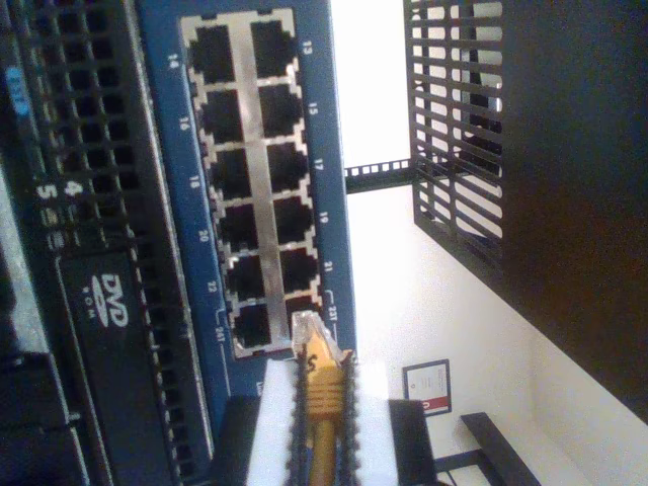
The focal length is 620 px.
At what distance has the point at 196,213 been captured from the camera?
0.499ft

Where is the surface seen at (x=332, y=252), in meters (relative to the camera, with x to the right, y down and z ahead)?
(0.000, 0.003, 0.164)

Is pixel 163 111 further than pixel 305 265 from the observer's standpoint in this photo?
No

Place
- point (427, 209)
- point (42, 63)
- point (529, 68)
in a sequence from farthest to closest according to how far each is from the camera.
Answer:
point (427, 209) → point (529, 68) → point (42, 63)

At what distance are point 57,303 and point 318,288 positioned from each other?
64mm

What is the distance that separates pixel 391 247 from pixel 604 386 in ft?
8.549

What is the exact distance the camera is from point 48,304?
141 millimetres

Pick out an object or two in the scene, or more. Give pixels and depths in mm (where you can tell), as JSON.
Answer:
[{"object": "switch", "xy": [257, 182], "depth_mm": 153}, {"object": "cable", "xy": [321, 404]}]

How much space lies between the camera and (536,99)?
0.352 metres

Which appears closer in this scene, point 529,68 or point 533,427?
point 529,68

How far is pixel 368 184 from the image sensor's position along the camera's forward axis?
36.33 inches

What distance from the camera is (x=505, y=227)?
1.368 ft

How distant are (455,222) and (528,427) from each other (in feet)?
11.973

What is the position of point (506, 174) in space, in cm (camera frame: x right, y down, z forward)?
(11.5, -4.3, 40.5)

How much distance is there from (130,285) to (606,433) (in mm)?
3340

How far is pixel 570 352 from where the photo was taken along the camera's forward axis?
36.2 cm

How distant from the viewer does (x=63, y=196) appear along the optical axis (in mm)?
134

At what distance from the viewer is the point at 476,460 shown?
3758 mm
